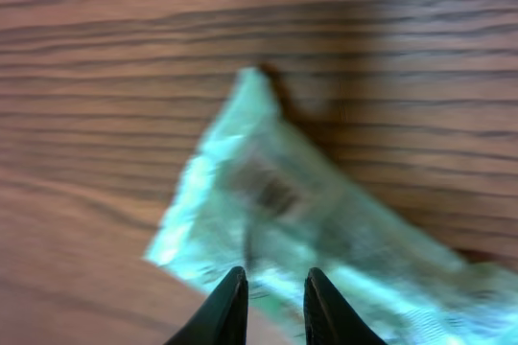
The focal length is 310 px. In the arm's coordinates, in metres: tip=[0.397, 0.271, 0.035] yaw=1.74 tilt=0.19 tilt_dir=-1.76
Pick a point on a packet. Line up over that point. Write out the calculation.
Packet: at (270, 215)
Where the gripper would land: (286, 238)
Offset right in the image ≈ -0.007 m
Offset up in the image ≈ 0.009 m
Image right, in the arm's axes = (cos(yaw), sin(yaw)) = (cos(1.74), sin(1.74)) = (-0.168, 0.986)
Image up, in the arm's axes = (-sin(yaw), cos(yaw)) = (-0.986, -0.168)
Move = offset right × image right + offset up × image up = -0.007 × (-0.168, 0.986) + 0.009 × (-0.986, -0.168) = (-0.008, -0.008) m
New position = tip + move = (0.397, 0.271) + (-0.008, -0.008) = (0.389, 0.263) m
Length of the move = √((-0.008)² + (-0.008)²) = 0.011 m
Lined up before the move (within 0.02 m)? 0.011 < 0.02, so yes
